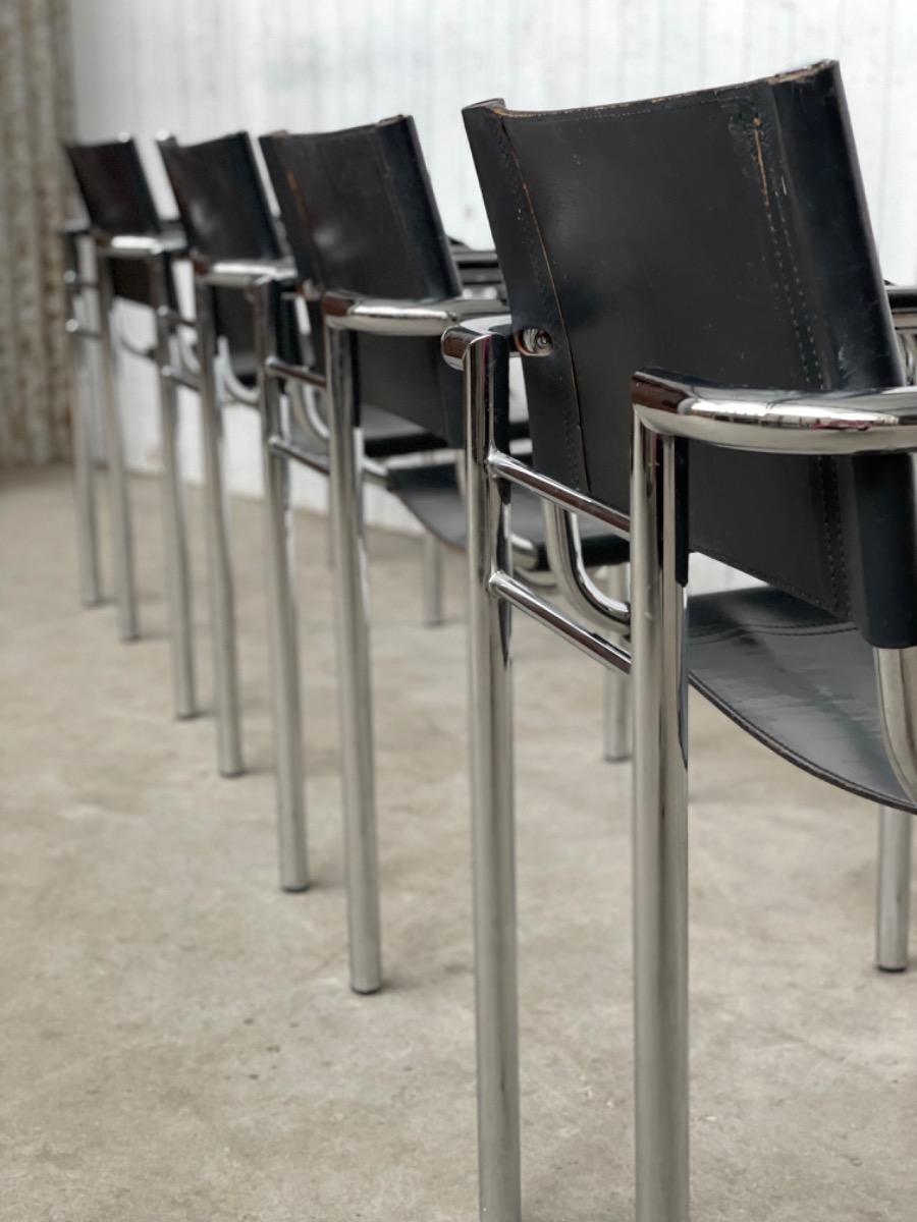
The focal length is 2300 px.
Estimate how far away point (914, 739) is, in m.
1.565
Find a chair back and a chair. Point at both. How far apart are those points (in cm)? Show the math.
Chair back: pixel (374, 251), depth ≈ 212.1 cm
Chair: pixel (396, 373), depth ≈ 217.4 cm
Gap in the image plane ≈ 10.9 cm
Depth gap = 217.4 - 212.1 = 5.3 cm
Straight-line distance = √(gap in the image plane² + depth gap²) = √(10.9² + 5.3²) = 12.1 cm
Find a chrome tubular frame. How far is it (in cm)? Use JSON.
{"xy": [355, 660], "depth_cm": 227.3}
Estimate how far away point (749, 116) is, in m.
1.444
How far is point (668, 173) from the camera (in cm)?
152.8
